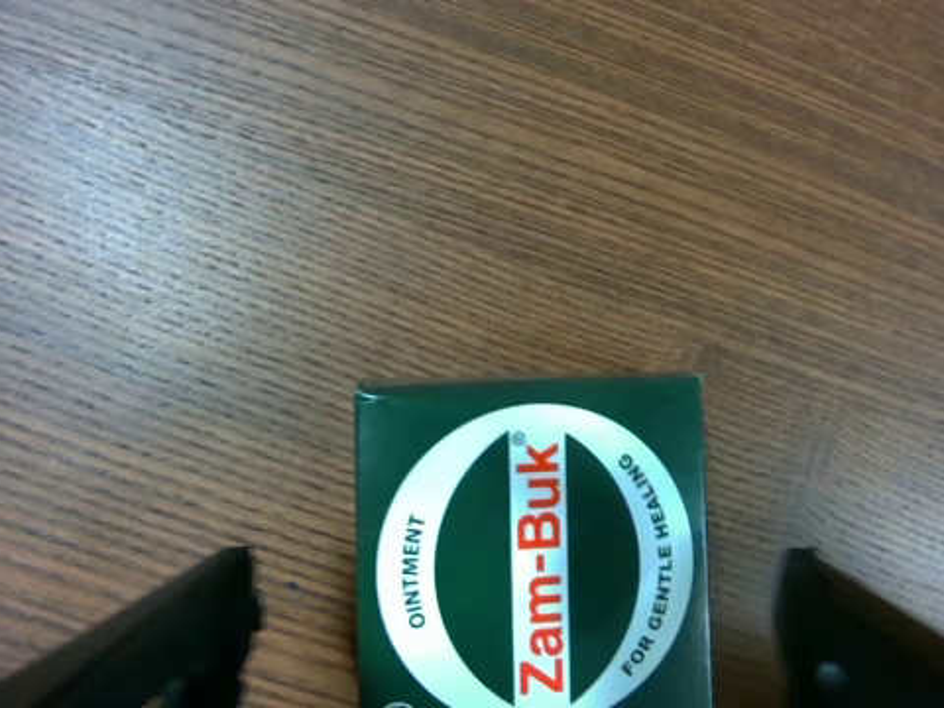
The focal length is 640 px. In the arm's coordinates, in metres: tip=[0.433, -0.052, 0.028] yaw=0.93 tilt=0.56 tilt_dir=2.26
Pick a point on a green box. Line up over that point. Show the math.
Green box: pixel (533, 494)
Where the gripper would land: (503, 560)
Offset right in the image ≈ 0.005 m
Offset up in the image ≈ 0.011 m
Image right, in the arm's axes = (cos(yaw), sin(yaw)) = (cos(0.93), sin(0.93)) = (0.598, 0.802)
Image up, in the arm's axes = (-sin(yaw), cos(yaw)) = (-0.802, 0.598)
Move = offset right × image right + offset up × image up = 0.005 × (0.598, 0.802) + 0.011 × (-0.802, 0.598) = (-0.006, 0.011) m
Target = tip + move = (0.433, -0.052) + (-0.006, 0.011) = (0.427, -0.041) m
Distance to move = √((-0.006)² + 0.011²) = 0.013 m
Lined up already (within 0.02 m)? 0.013 < 0.02, so yes
